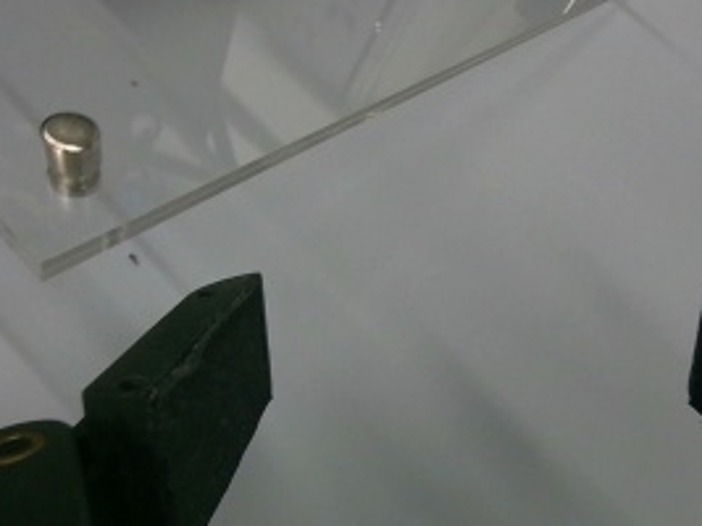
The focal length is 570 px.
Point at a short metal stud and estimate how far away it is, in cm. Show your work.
Pixel: (69, 151)
Endpoints: (70, 114), (70, 195)
Span in pixels = 195 − 114 = 81 px
True span ≈ 1.9 cm
Depth = focal length × true span ÷ span in pixels = 570 × 1.9 ÷ 81 = 13.4 cm
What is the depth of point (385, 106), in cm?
16.8
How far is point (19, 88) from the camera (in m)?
0.135
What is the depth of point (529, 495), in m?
0.130
